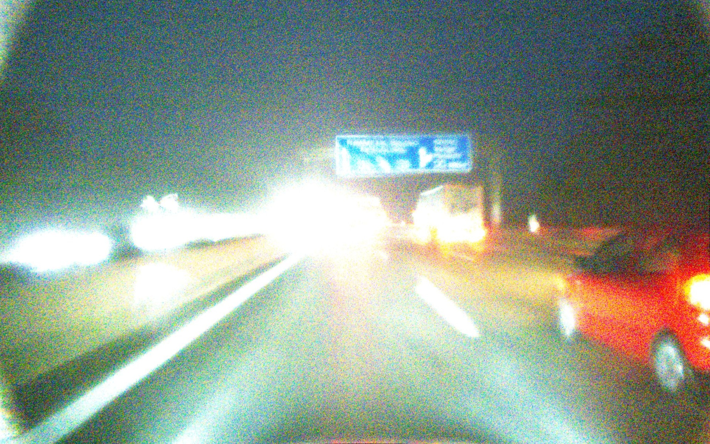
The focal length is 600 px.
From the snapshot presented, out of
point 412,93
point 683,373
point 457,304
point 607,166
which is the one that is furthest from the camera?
point 412,93

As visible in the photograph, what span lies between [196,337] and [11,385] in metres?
2.89

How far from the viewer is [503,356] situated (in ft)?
23.0

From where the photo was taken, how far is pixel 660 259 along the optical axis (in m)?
5.82

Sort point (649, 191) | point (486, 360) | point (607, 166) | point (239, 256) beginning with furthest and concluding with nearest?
point (607, 166), point (649, 191), point (239, 256), point (486, 360)

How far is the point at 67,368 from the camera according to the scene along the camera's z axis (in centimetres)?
648

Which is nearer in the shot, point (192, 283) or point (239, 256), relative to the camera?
point (192, 283)

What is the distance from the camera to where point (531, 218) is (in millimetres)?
40217

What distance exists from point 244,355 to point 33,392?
7.34 ft

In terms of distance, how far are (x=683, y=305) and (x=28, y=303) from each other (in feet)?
20.8

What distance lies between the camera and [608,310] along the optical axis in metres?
6.56

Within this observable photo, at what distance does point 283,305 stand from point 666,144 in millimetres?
31462

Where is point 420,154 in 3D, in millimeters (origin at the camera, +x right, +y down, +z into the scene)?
(5766, -5872, 58012)

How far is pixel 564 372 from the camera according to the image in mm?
6352

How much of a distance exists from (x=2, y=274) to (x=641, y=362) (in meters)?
8.94

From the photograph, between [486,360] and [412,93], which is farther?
[412,93]

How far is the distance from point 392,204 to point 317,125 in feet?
33.6

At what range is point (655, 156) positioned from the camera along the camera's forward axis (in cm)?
3790

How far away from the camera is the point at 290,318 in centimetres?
968

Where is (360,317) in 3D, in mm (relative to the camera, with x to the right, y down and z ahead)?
(-11, 1591, 10096)

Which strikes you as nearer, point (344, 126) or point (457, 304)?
point (457, 304)

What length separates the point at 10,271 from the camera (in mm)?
9334

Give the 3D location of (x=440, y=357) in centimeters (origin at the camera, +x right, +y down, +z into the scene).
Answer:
(96, 158, 716)
